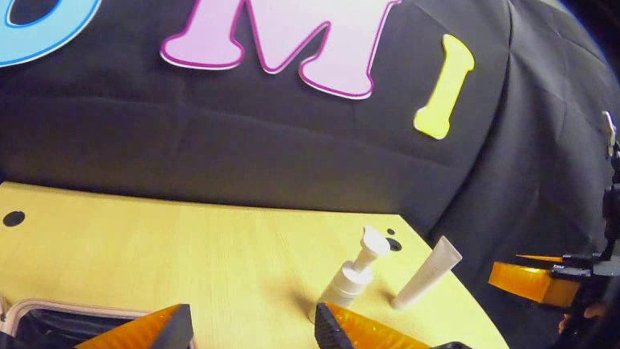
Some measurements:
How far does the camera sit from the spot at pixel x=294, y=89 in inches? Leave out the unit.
16.2
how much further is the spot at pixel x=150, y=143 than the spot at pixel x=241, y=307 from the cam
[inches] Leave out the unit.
2.0
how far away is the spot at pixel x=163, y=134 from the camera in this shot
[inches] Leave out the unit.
14.8
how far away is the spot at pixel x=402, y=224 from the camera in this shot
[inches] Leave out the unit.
29.3
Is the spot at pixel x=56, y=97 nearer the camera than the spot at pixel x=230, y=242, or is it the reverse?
spot at pixel x=56, y=97
